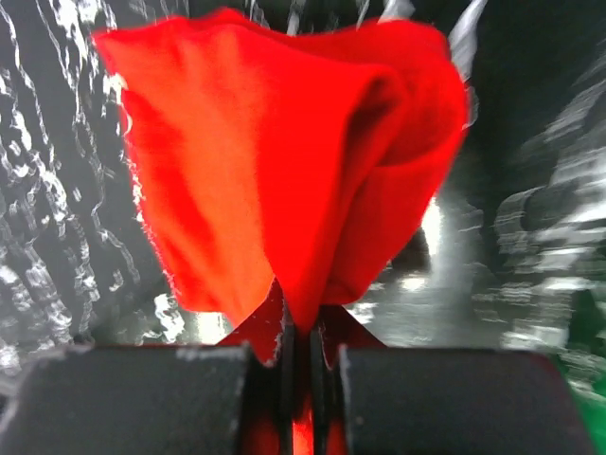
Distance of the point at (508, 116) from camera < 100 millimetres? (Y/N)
N
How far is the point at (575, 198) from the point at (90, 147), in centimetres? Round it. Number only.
34
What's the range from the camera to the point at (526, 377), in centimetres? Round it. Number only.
3
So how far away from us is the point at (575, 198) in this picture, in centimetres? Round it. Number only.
21
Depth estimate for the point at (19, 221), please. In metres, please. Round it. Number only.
0.36
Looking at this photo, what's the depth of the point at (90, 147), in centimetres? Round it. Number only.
30
